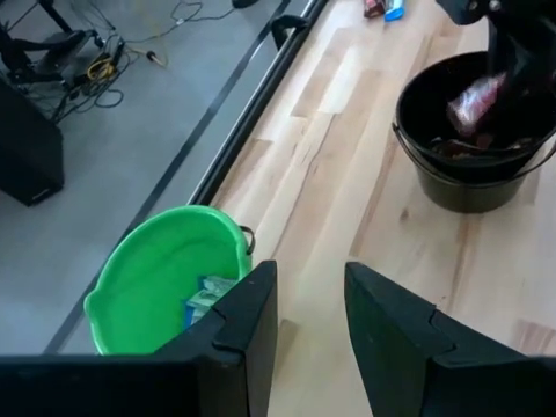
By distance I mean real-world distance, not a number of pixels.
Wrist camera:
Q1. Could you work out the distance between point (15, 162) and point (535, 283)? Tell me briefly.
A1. The 3D distance between point (15, 162) and point (535, 283) comes to 234.7 centimeters.

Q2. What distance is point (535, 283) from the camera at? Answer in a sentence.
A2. Relative to the camera, point (535, 283) sits at a depth of 36.1 centimeters.

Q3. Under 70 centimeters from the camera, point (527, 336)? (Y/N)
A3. Y.

